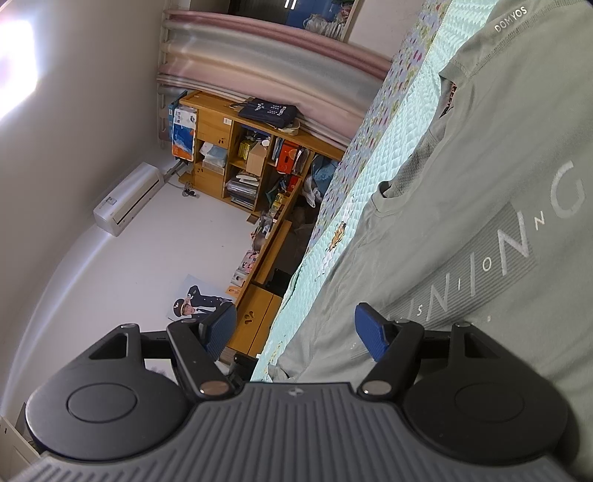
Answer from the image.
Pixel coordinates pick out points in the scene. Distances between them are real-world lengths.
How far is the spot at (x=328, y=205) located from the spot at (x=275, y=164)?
1.24 m.
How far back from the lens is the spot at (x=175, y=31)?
1.82 m.
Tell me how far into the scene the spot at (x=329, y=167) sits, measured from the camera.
2.11 m.
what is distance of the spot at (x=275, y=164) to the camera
2.19 m.
